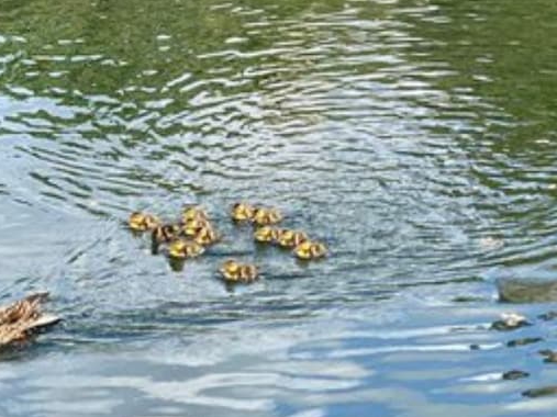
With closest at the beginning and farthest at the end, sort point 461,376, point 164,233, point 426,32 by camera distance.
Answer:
point 461,376 < point 164,233 < point 426,32

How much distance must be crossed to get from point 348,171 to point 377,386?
5361 millimetres

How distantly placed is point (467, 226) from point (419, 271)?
138cm

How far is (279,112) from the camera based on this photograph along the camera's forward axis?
21568 mm

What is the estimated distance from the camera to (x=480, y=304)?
15315 mm

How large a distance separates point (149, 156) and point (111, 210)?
6.12ft

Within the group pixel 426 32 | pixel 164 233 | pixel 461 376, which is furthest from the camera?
pixel 426 32

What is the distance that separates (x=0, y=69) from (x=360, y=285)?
10.3 m

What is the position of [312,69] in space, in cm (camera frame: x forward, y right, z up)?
(2378, 51, 208)

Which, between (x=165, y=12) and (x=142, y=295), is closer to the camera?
(x=142, y=295)

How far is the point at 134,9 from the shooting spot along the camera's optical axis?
90.9 feet

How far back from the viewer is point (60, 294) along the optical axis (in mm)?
15939

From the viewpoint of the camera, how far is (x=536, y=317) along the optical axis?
49.4 feet

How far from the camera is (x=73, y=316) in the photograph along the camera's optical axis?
1547 centimetres

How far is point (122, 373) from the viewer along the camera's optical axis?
14.4 meters

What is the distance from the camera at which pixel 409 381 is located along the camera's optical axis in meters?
14.0

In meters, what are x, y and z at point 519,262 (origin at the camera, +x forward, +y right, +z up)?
(16.18, 2.47, -0.56)

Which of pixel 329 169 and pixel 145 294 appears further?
pixel 329 169

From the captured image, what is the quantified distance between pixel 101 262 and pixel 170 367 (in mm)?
2483

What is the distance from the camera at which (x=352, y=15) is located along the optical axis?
2704 centimetres

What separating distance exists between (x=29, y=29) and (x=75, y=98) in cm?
433

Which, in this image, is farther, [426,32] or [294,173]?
[426,32]

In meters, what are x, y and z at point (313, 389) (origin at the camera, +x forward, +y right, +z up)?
(13.98, 0.31, -1.59)
